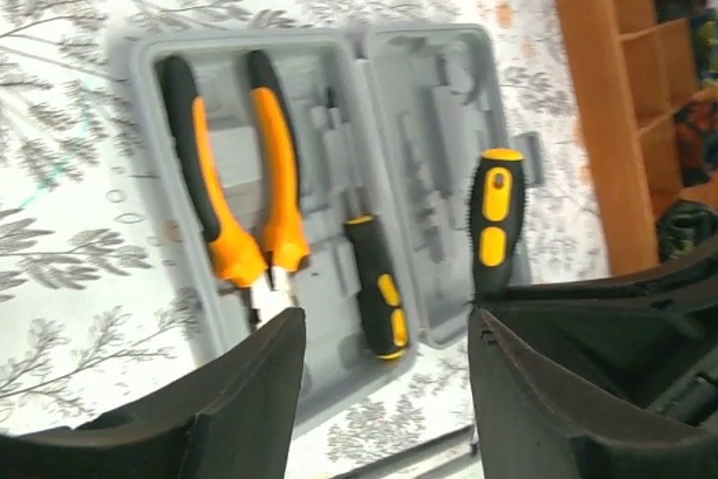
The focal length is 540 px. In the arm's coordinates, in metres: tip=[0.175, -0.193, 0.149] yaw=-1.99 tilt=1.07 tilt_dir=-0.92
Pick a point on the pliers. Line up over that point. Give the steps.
Pliers: pixel (239, 262)
Spot straight below the gripper: (206, 295)
Offset right in the picture ≈ 0.014 m
Offset up in the picture ≈ 0.015 m
Picture right, in the arm's axes = (cos(yaw), sin(yaw)) = (cos(-1.99), sin(-1.99)) = (-0.407, -0.913)
Picture up, in the arm's axes = (-sin(yaw), cos(yaw)) = (0.913, -0.407)
Move = offset right × picture right + offset up × picture up = 0.014 × (-0.407, -0.913) + 0.015 × (0.913, -0.407) = (0.008, -0.019) m
Goal = tip + move = (0.175, -0.193) + (0.008, -0.019) = (0.183, -0.212) m
Distance to move = √(0.008² + (-0.019)²) = 0.021 m
Lined up already (within 0.02 m)? 0.021 ≥ 0.02, so no
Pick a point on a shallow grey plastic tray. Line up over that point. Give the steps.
Shallow grey plastic tray: pixel (416, 89)
Spot straight below the gripper: (206, 295)
Offset right in the picture ≈ 0.147 m
Offset up in the picture ≈ 0.128 m
Picture right, in the arm's axes = (cos(yaw), sin(yaw)) = (cos(-1.99), sin(-1.99)) = (-0.407, -0.913)
Picture up, in the arm's axes = (-sin(yaw), cos(yaw)) = (0.913, -0.407)
Move = offset right × picture right + offset up × picture up = 0.147 × (-0.407, -0.913) + 0.128 × (0.913, -0.407) = (0.057, -0.186) m
Goal = tip + move = (0.175, -0.193) + (0.057, -0.186) = (0.232, -0.379) m
Distance to move = √(0.057² + (-0.186)²) = 0.195 m
Lined up already (within 0.02 m)? 0.195 ≥ 0.02, so no
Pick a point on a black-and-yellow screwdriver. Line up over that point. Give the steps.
Black-and-yellow screwdriver: pixel (496, 206)
Spot straight below the gripper: (206, 295)
Offset right in the picture ≈ 0.087 m
Offset up in the picture ≈ 0.040 m
Picture right, in the arm's axes = (cos(yaw), sin(yaw)) = (cos(-1.99), sin(-1.99)) = (-0.407, -0.913)
Picture up, in the arm's axes = (-sin(yaw), cos(yaw)) = (0.913, -0.407)
Move = offset right × picture right + offset up × picture up = 0.087 × (-0.407, -0.913) + 0.040 × (0.913, -0.407) = (0.001, -0.096) m
Goal = tip + move = (0.175, -0.193) + (0.001, -0.096) = (0.176, -0.289) m
Distance to move = √(0.001² + (-0.096)²) = 0.096 m
Lined up already (within 0.02 m)? 0.096 ≥ 0.02, so no
